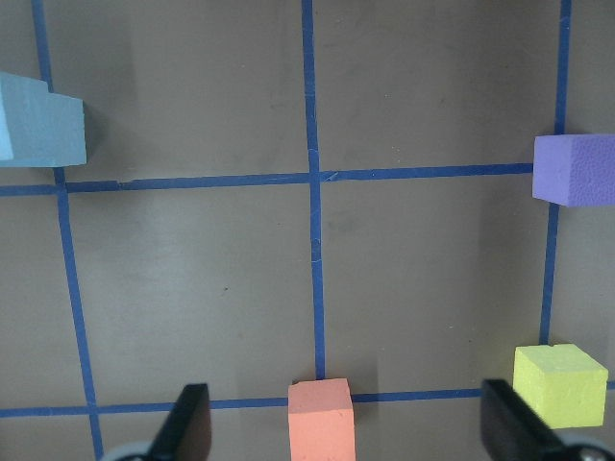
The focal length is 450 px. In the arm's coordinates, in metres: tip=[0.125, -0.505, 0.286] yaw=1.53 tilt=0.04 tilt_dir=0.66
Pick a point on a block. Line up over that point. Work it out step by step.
Block: at (558, 379)
Spot straight below the gripper: (317, 252)
Offset right in the picture ≈ 0.219 m
Offset up in the picture ≈ -0.115 m
Picture right, in the arm's axes = (cos(yaw), sin(yaw)) = (cos(1.53), sin(1.53)) = (0.041, 0.999)
Picture up, in the arm's axes = (-sin(yaw), cos(yaw)) = (-0.999, 0.041)
Move = offset right · picture right + offset up · picture up = 0.219 · (0.041, 0.999) + (-0.115) · (-0.999, 0.041) = (0.124, 0.214) m
New position = tip + move = (0.125, -0.505) + (0.124, 0.214) = (0.249, -0.291) m
Distance to move = √(0.124² + 0.214²) = 0.247 m
Already lined up (within 0.02 m)? 0.247 ≥ 0.02, so no
